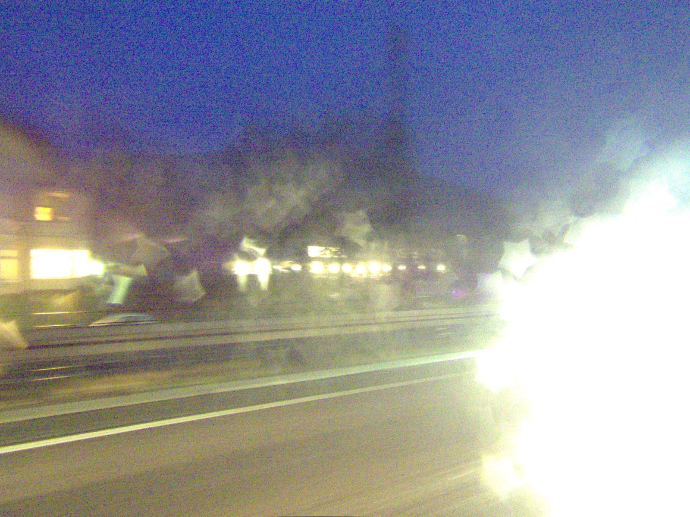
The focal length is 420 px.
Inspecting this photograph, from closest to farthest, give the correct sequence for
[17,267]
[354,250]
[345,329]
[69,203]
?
[345,329] → [17,267] → [69,203] → [354,250]

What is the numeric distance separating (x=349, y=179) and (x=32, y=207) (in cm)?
2660

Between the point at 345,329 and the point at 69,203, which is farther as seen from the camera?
the point at 69,203

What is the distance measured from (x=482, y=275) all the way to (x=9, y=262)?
4678 cm

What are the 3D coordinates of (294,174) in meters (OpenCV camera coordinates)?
(-4.27, -6.85, 35.86)

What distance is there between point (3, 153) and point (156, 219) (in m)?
10.0

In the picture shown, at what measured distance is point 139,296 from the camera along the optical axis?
90.1 ft

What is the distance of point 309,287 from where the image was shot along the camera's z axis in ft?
114

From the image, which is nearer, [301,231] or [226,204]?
[226,204]

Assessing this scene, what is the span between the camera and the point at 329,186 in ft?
124

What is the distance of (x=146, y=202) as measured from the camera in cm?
2919

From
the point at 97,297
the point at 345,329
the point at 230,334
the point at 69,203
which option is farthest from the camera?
the point at 69,203

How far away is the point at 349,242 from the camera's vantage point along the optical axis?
3939 centimetres

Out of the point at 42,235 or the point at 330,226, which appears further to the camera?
the point at 330,226

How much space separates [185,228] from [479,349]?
26129 mm

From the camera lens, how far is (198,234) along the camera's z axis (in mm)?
32328

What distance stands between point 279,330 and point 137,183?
2563 centimetres

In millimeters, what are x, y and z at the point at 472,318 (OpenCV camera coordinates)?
(2401, 1089, 8141)

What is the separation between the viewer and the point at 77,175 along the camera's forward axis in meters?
26.9

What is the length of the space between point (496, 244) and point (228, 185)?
49980 mm

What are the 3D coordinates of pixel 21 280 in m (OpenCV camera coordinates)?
(-23.39, 1.56, 29.52)

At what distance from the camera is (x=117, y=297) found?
26.5 metres

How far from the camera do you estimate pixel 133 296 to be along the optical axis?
27.2 metres
